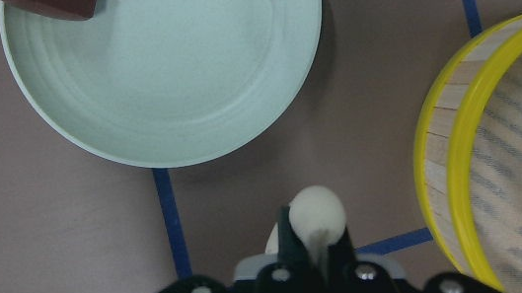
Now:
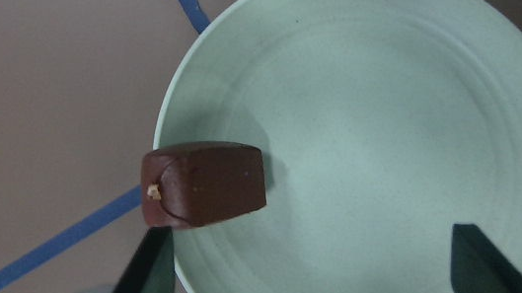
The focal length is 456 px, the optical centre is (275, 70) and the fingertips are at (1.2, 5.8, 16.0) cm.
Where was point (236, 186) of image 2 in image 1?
out of view
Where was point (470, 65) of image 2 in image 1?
out of view
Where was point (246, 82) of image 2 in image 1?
out of view
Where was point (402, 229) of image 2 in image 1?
[190, 67]
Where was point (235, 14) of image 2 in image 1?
out of view
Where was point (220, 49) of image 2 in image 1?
out of view
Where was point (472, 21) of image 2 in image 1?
out of view
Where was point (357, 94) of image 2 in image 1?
out of view
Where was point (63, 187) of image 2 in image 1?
out of view
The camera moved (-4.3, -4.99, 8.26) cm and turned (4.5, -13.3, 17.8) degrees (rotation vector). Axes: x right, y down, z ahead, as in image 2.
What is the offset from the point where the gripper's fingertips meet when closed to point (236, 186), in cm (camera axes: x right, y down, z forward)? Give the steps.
Match in image 1: out of view, so can't triangulate
Depth by eye ≈ 20.8 cm
Right of the camera = (x - centre x) × depth / focal length = (236 - 275) × 20.8 / 456 = -1.8 cm
Down from the camera = (y - centre y) × depth / focal length = (186 - 70) × 20.8 / 456 = 5.3 cm
From the fingertips = (right, down, depth) - fingertips = (-1.8, 5.3, 20.8) - (1.2, 5.8, 16.0) = (-3.0, -0.5, 4.8) cm
Between the fingers? no
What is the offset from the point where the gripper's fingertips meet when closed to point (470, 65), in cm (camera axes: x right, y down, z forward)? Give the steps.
Match in image 1: out of view, so can't triangulate
Depth by eye ≈ 22.3 cm
Right of the camera = (x - centre x) × depth / focal length = (470 - 275) × 22.3 / 456 = 9.5 cm
Down from the camera = (y - centre y) × depth / focal length = (65 - 70) × 22.3 / 456 = -0.2 cm
From the fingertips = (right, down, depth) - fingertips = (9.5, -0.2, 22.3) - (1.2, 5.8, 16.0) = (8.3, -6.0, 6.3) cm
Between the fingers? no
